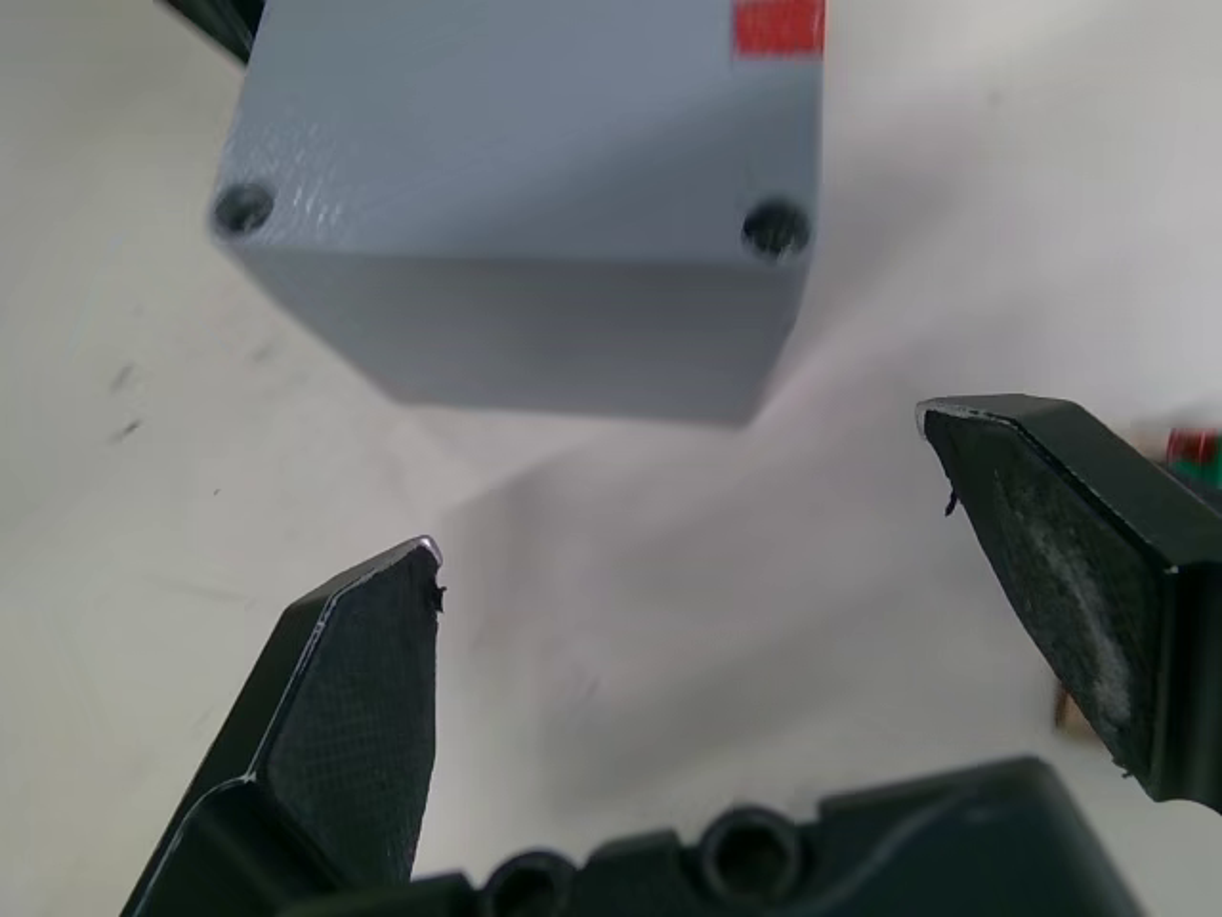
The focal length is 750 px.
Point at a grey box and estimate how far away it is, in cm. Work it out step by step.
Position in the image: (526, 201)
Opposite edges: (216, 184), (817, 215)
Size in the image = √((817 − 216)² + (215 − 184)²) = 602 px
Actual size ≈ 6.5 cm
Distance from the camera = focal length × actual size ÷ size in the image = 750 × 6.5 ÷ 602 = 8.1 cm
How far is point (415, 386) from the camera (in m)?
0.12
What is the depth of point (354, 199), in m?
0.08
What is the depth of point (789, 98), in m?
0.08
